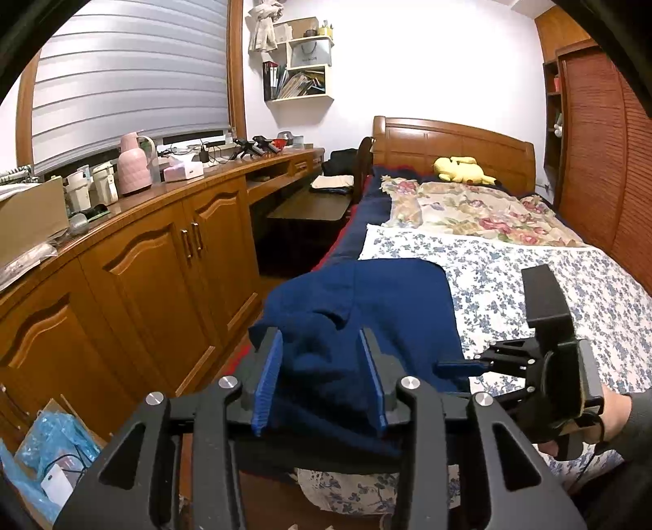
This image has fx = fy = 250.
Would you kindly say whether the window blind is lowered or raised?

The window blind is lowered.

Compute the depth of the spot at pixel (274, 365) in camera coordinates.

The camera is 3.8in from the spot at pixel (274, 365).

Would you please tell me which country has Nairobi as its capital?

Kenya

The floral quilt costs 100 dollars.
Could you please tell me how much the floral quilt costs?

100 dollars

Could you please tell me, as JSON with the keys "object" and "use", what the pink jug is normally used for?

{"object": "pink jug", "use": "holding and pouring drinks"}

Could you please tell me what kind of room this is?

A bedroom

